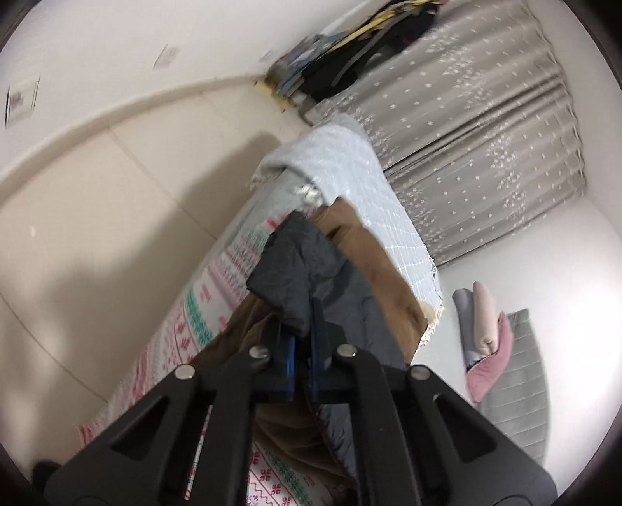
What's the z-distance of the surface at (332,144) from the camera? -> 0.63 m
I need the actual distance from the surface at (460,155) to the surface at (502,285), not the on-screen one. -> 1.40 m
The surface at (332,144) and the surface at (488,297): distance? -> 1.59 m
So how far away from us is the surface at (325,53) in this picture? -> 1.31 m
